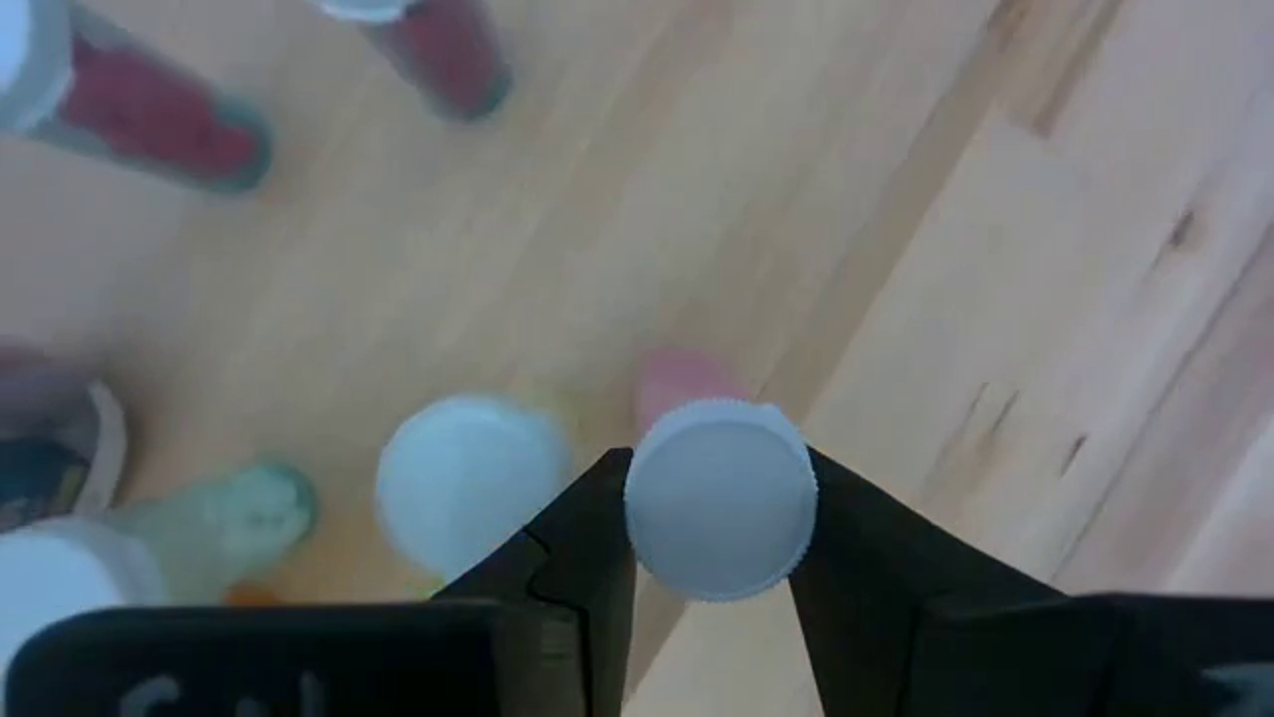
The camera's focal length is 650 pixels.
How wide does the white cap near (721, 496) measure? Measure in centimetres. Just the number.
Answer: 2.5
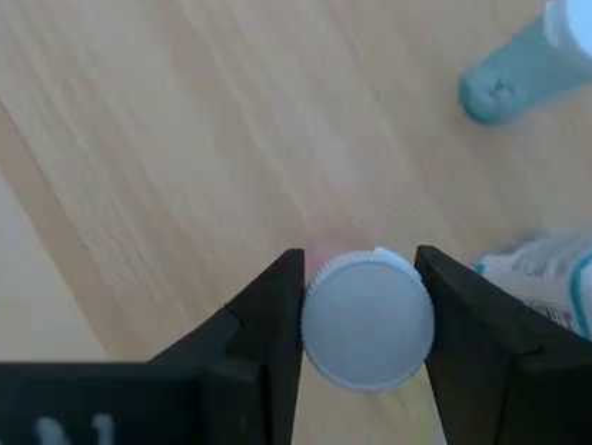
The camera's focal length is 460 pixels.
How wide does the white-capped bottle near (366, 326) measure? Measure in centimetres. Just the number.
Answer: 2.6
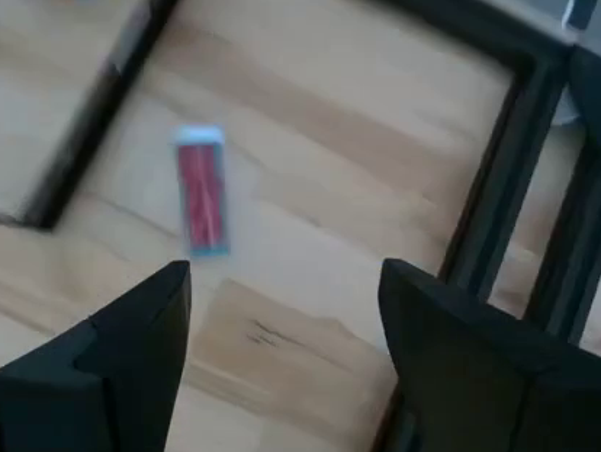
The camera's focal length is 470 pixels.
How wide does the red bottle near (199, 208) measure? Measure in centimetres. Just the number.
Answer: 2.3
